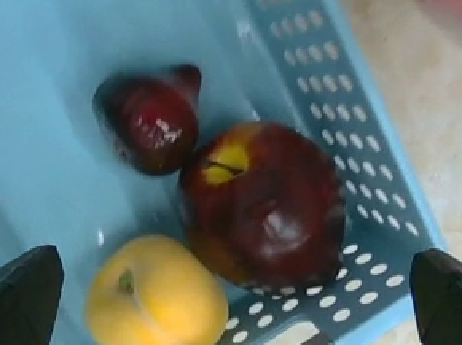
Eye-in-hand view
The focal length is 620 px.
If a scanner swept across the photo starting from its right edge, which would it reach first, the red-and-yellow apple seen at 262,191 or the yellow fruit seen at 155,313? the red-and-yellow apple
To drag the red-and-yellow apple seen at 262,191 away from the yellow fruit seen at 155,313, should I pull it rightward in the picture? yes
